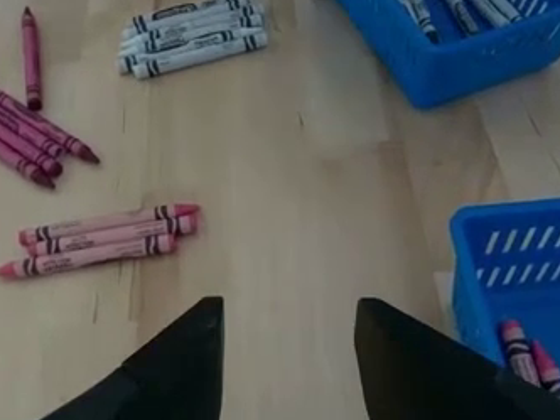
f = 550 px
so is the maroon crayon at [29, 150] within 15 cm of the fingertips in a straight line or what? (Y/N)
N.
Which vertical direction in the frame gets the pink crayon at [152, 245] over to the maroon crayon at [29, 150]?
Up.
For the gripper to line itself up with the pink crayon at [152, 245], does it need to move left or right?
Left.
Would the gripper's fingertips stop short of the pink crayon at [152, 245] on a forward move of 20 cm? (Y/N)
N.
